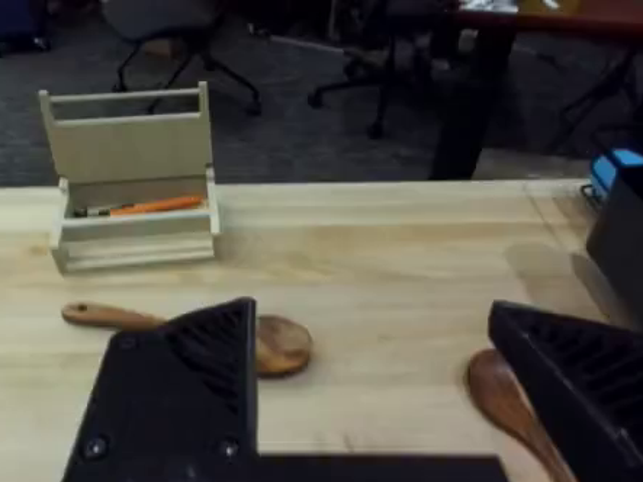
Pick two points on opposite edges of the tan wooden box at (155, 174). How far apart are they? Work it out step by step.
Physical size ≈ 18.4 cm
Edge pixels: (60, 181), (212, 171)
Size in the image = sqrt((212 - 60)^2 + (181 - 171)^2) = 152 px
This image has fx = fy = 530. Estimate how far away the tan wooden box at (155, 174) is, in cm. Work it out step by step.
Depth = focal length * physical size / size in the image = 530 * 18.4 / 152 = 64.2 cm
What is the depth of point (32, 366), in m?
0.500
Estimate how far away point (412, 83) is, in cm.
255.5
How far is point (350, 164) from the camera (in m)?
2.074
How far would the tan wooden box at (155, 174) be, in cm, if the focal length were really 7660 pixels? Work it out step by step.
Depth = focal length * physical size / size in the image = 7660 * 18.4 / 152 = 927.3 cm
